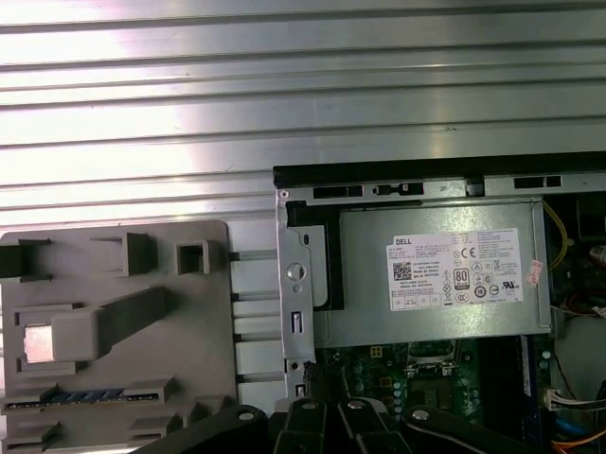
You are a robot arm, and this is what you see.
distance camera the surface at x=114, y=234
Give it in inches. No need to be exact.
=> 13 inches
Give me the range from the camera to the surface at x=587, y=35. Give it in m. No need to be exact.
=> 0.39 meters
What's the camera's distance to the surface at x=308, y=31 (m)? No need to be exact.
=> 0.38 meters
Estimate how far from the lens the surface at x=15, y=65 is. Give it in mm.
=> 374 millimeters
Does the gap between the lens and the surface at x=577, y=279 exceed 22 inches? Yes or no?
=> no
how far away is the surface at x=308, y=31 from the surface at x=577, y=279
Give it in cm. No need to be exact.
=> 36 centimeters
